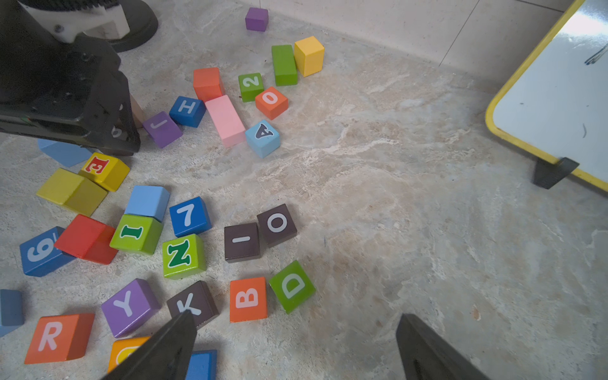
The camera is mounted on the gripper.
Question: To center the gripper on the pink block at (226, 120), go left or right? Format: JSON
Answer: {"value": "left"}

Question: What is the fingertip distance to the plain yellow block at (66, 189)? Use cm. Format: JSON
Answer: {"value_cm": 24.2}

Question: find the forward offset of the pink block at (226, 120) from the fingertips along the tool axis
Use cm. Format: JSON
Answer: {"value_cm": 20.3}

